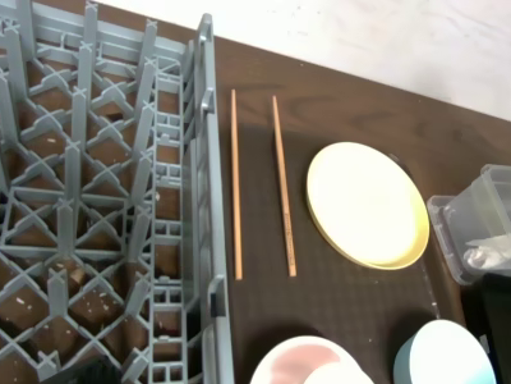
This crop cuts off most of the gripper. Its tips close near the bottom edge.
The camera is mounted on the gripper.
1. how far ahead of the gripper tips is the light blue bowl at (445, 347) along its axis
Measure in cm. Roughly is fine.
30 cm
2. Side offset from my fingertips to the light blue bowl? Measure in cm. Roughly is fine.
right by 15 cm
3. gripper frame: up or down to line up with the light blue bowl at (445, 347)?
down
